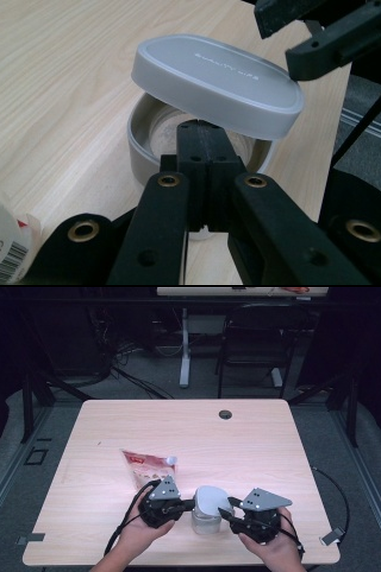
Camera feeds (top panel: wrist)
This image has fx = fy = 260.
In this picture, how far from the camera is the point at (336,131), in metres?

It's roughly 0.285m from the lens.

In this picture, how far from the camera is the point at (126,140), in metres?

It's roughly 0.245m from the lens.

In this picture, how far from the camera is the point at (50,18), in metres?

It's roughly 0.336m from the lens.

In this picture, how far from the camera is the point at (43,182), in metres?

It's roughly 0.212m from the lens.

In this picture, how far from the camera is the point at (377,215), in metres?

It's roughly 0.324m from the lens.

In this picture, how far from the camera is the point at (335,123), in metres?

It's roughly 0.291m from the lens.

